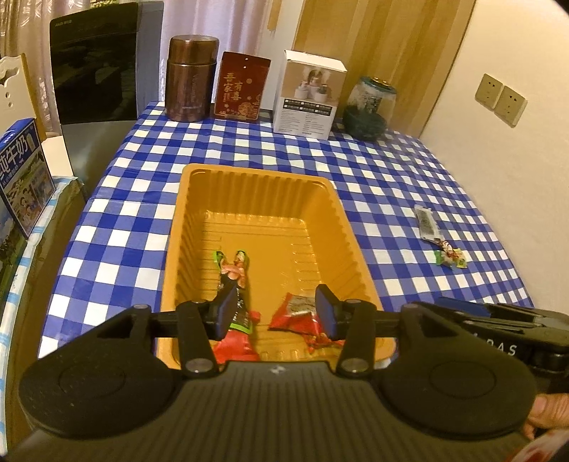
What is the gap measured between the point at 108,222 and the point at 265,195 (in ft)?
0.759

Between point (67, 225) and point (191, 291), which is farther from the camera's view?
point (67, 225)

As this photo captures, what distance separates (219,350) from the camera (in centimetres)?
22.6

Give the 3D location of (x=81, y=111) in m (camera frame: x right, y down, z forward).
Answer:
(-0.625, -0.363, 0.620)

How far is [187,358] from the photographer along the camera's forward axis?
0.063 metres

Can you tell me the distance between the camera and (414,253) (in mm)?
407

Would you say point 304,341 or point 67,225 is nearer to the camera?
point 304,341

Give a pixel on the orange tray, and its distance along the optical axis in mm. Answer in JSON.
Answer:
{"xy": [256, 185], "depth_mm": 369}

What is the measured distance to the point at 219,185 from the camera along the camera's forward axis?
1.178 ft

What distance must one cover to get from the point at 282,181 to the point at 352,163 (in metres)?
0.265

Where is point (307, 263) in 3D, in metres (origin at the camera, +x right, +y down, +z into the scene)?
(0.041, 0.053, 0.354)

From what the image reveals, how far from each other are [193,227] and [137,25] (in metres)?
0.632

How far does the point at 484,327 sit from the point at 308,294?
22.4 centimetres

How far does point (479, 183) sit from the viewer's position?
567 millimetres

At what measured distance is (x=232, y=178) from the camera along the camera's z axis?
35.8 centimetres

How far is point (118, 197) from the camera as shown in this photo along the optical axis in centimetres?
35.6

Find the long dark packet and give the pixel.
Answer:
[233, 284]

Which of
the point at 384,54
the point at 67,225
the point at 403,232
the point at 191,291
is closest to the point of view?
the point at 191,291

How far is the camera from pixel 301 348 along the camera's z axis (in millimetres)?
269

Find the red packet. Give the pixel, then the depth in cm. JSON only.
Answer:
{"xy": [302, 315], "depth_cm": 27.3}
